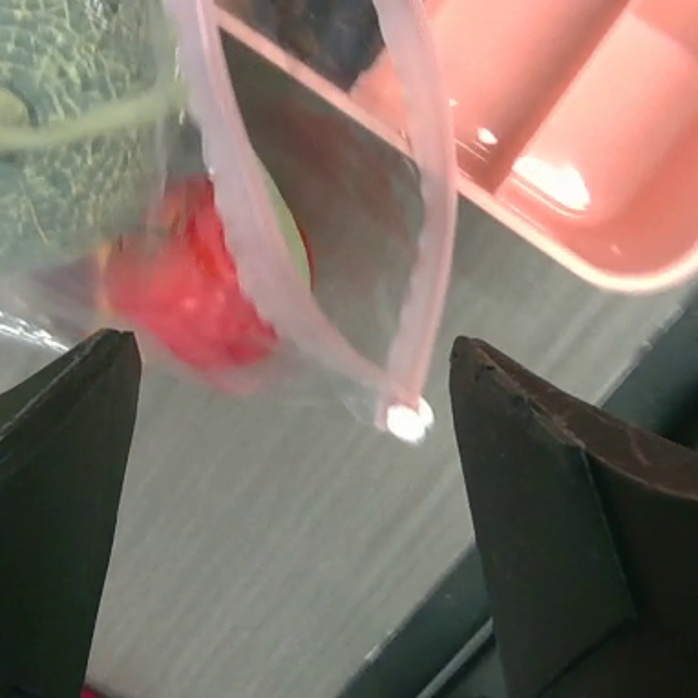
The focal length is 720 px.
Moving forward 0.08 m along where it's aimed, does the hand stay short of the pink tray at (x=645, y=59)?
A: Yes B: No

A: Yes

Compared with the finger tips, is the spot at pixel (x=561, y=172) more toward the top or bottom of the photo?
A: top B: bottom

A: top

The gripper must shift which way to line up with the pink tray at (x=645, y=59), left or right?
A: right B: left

A: right

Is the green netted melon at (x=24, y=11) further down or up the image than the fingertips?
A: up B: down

A: up

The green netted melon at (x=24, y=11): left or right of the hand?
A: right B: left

B: left

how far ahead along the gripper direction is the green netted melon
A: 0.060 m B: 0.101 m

B: 0.101 m

